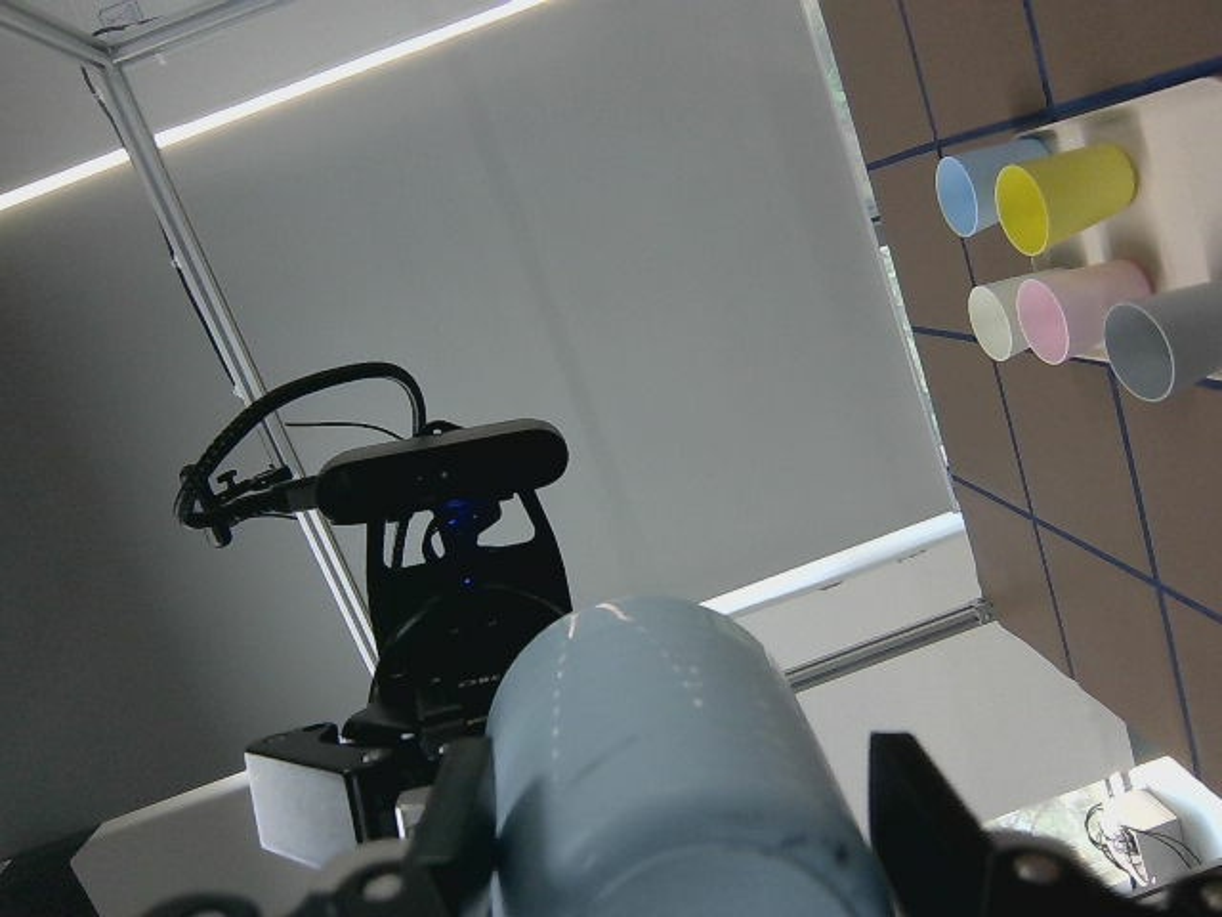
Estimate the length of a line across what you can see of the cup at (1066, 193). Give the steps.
Physical size ≈ 6.2 cm
Endpoints: (1058, 156), (1076, 232)
Apparent size = √((1076 − 1058)² + (232 − 156)²) = 78 px
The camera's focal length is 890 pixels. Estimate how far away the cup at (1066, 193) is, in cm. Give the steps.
Distance from the camera = focal length × physical size ÷ apparent size = 890 × 6.2 ÷ 78 = 70.7 cm
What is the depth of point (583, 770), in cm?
13.9
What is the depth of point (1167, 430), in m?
0.786
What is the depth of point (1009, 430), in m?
1.104
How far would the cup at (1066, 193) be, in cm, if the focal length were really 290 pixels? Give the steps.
Distance from the camera = focal length × physical size ÷ apparent size = 290 × 6.2 ÷ 78 = 23.1 cm
